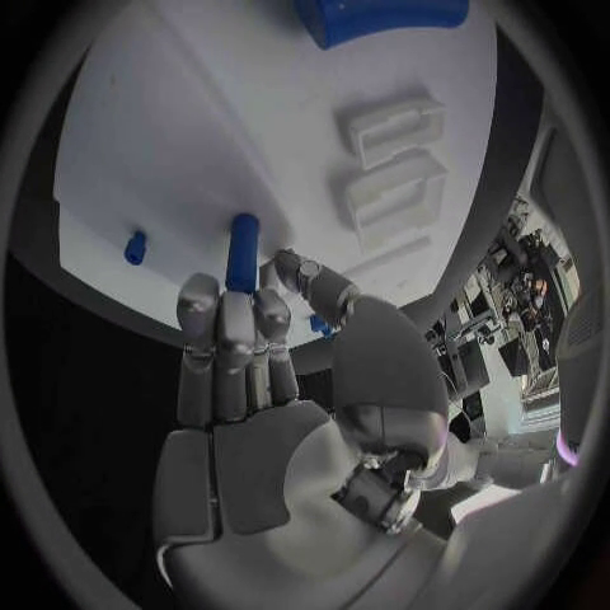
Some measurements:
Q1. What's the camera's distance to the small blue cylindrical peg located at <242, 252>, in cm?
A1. Its depth is about 8.5 centimeters.

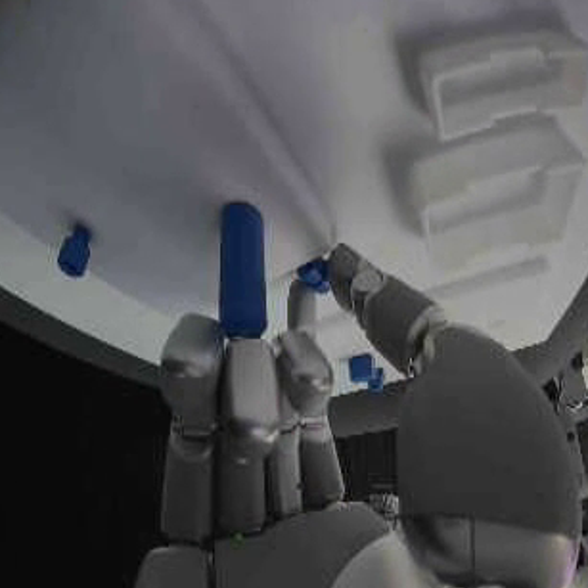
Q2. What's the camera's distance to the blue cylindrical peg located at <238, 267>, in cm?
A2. Its depth is about 8.7 centimeters.

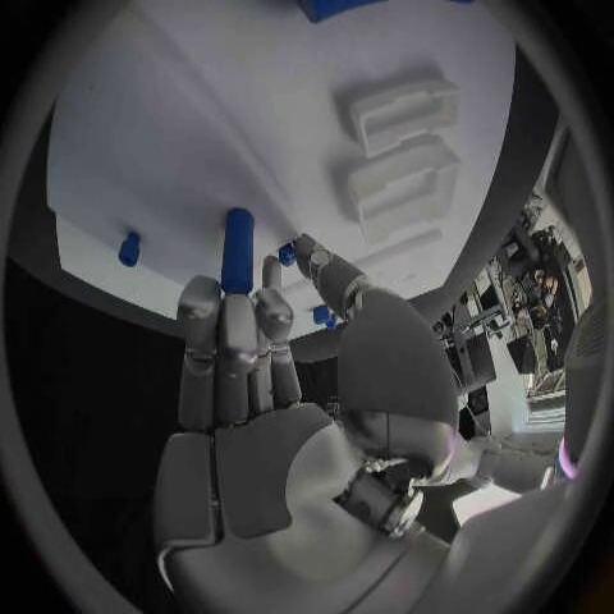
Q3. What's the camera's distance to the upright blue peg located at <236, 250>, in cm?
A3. Its depth is about 8.0 centimeters.

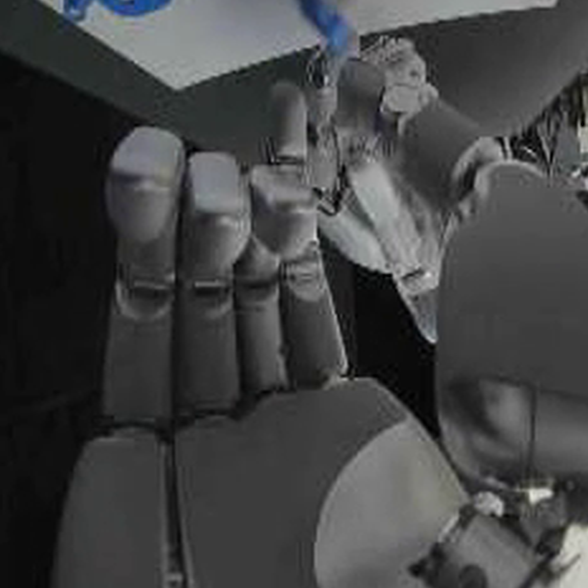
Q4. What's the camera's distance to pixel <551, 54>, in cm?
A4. Its depth is about 27.2 centimeters.

